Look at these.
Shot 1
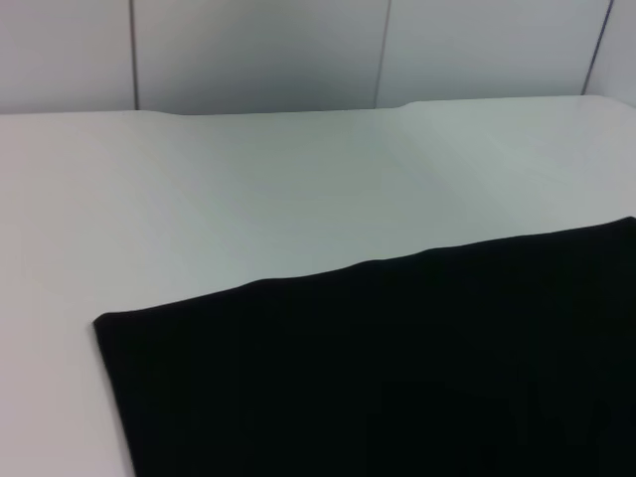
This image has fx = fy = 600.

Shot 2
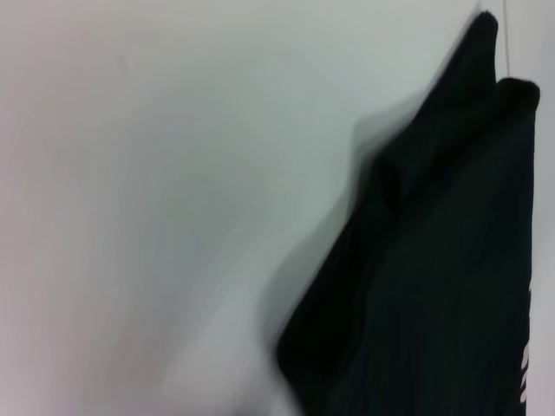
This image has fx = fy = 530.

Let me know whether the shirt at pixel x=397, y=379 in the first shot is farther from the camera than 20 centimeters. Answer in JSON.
{"value": true}
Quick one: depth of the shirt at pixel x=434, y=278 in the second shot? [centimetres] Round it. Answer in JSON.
{"value_cm": 24}
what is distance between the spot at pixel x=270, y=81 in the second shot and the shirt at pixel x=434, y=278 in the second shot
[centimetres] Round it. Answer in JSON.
{"value_cm": 13}
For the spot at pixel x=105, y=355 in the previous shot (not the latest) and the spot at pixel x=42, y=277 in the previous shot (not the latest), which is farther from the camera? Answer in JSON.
{"value": "spot at pixel x=42, y=277 in the previous shot (not the latest)"}
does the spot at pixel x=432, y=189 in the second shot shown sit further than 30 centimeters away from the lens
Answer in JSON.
{"value": false}
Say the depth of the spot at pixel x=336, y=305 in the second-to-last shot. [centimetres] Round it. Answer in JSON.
{"value_cm": 44}
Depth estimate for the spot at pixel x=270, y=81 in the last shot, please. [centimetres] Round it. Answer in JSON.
{"value_cm": 16}
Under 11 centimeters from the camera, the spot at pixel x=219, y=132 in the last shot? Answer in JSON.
{"value": false}
